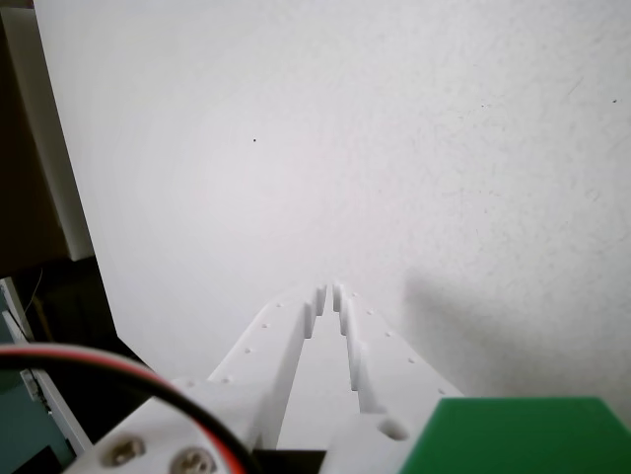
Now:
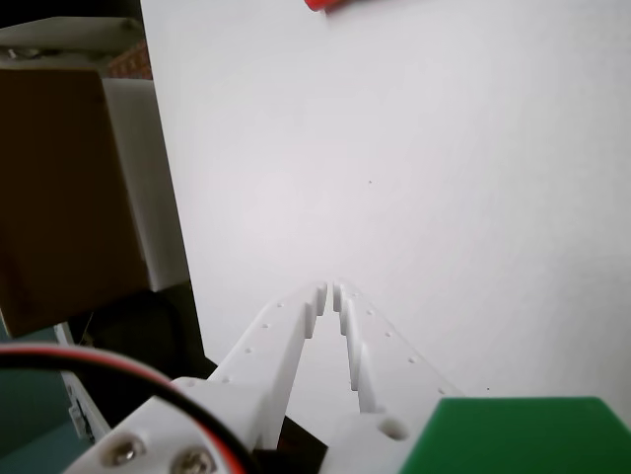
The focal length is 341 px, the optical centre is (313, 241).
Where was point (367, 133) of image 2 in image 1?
[247, 79]
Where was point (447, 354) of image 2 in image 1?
[344, 375]
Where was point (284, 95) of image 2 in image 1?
[153, 20]
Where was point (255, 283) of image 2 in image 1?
[151, 267]
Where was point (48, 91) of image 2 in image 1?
out of view
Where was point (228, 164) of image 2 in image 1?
[108, 115]
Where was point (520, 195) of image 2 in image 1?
[428, 181]
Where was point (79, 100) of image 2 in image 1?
out of view
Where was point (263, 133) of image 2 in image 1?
[138, 75]
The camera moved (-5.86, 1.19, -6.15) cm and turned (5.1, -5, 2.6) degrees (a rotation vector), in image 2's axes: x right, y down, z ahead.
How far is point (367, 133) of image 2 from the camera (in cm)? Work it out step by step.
In image 1: (247, 79)
Lens distortion: small
Corrected for the turn = (247, 79) rotated by (-5.1, 5, -2.6) degrees = (273, 119)
Shift in x = 273 - 367 = -94 px
Pixels from centre = 273 - 313 = -40 px
Depth = (focal length * move right - pixels from centre * move ahead) / shift = (341 * (-5.86) - (-40) * (-6.15)) / (-94) = (-1998.26 - 246) / (-94) = -2244.26 / (-94) = 23.9 cm
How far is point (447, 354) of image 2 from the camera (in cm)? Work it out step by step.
In image 1: (344, 375)
Lens distortion: small
Corrected for the turn = (344, 375) rotated by (-5.1, 5, -2.6) degrees = (383, 411)
Shift in x = 383 - 447 = -64 px
Pixels from centre = 383 - 313 = 70 px
Depth = (focal length * move right - pixels from centre * move ahead) / shift = (341 * (-5.86) - 70 * (-6.15)) / (-64) = (-1998.26 - (-430.5)) / (-64) = -1567.76 / (-64) = 24.5 cm
